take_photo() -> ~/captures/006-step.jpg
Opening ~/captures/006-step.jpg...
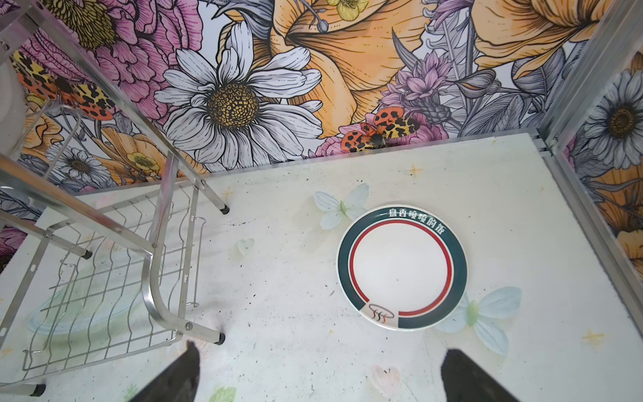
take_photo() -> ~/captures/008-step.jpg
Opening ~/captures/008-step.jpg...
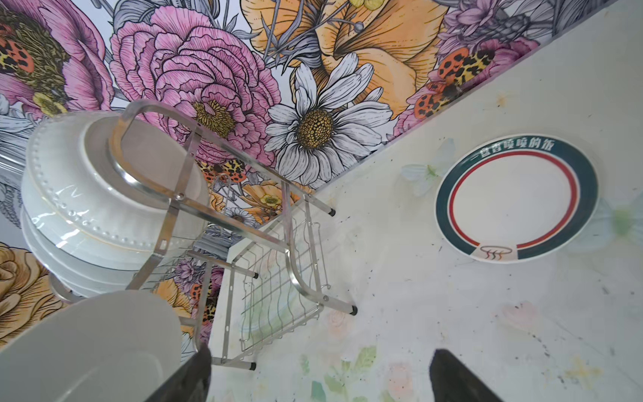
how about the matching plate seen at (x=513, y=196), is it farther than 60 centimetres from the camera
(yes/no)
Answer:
No.
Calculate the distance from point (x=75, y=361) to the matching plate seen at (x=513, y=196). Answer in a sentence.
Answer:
From point (x=75, y=361) to the matching plate seen at (x=513, y=196) it is 48.4 centimetres.
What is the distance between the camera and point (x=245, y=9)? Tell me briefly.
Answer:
The distance from the camera to point (x=245, y=9) is 41.9 centimetres.
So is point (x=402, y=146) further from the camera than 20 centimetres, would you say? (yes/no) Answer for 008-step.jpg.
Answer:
Yes.
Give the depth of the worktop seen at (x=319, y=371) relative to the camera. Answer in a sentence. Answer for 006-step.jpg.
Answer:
The z-distance from the camera to the worktop seen at (x=319, y=371) is 31.9 centimetres.
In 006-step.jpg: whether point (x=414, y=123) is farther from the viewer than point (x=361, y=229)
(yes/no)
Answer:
Yes.
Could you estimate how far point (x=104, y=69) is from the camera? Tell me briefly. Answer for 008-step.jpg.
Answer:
The distance from the camera to point (x=104, y=69) is 49.7 centimetres.
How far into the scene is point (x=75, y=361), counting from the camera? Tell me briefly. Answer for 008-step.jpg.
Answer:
The camera depth at point (x=75, y=361) is 16.6 centimetres.
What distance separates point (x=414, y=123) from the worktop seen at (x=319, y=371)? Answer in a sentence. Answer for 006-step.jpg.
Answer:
The distance of point (x=414, y=123) from the worktop seen at (x=319, y=371) is about 42.9 centimetres.
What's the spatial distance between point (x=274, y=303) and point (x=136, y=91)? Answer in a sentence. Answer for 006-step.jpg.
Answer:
In the real scene, point (x=274, y=303) and point (x=136, y=91) are separated by 42.1 centimetres, point to point.
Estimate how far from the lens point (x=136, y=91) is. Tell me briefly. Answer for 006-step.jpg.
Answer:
In camera coordinates, point (x=136, y=91) has a depth of 45.8 centimetres.
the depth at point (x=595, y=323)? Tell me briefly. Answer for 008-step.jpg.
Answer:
In camera coordinates, point (x=595, y=323) has a depth of 24.7 centimetres.
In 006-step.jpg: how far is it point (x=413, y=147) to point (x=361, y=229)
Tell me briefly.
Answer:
Straight-line distance, point (x=413, y=147) to point (x=361, y=229): 20.5 centimetres.
